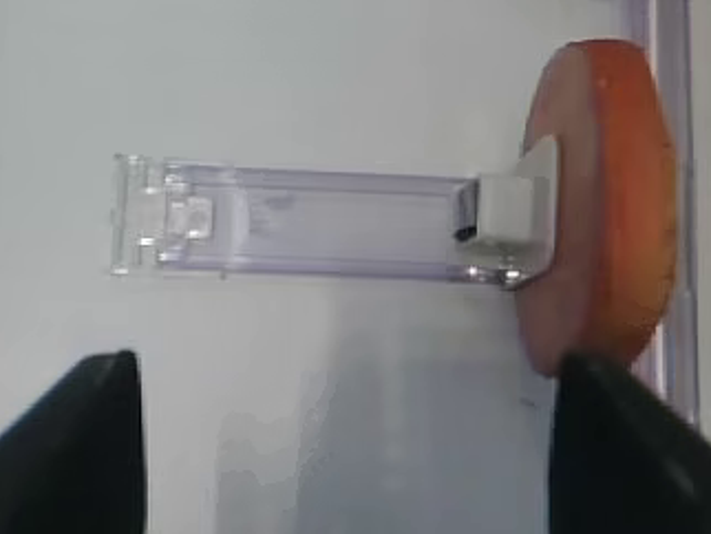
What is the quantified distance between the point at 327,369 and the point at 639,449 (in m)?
0.250

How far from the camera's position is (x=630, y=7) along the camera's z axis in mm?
364

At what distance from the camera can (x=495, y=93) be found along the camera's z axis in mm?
356

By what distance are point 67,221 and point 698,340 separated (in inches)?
8.08

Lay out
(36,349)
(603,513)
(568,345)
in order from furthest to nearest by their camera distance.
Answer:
(36,349) > (568,345) > (603,513)

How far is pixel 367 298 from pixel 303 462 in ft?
0.175

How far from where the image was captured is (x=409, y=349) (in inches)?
13.61

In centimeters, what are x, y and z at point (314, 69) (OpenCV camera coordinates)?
(-1.3, -6.5, 35.2)

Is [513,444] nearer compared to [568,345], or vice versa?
[568,345]

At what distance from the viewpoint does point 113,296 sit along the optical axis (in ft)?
1.113

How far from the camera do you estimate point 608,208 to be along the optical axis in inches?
10.13

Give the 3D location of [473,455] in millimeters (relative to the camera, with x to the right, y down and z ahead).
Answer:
(36, 58, 344)

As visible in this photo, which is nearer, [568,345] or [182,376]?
[568,345]

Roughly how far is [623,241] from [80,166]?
0.175 meters

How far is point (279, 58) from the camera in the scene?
1.152 ft

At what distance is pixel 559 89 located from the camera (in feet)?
0.974

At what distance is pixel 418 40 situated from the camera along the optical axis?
0.356 metres

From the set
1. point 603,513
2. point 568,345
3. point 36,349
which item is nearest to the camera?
point 603,513

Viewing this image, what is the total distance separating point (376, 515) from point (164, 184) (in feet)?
0.398

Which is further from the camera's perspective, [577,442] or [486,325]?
[486,325]

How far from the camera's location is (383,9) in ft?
1.168

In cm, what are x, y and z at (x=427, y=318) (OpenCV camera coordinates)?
(2.3, 1.6, 34.7)

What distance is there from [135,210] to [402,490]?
120mm
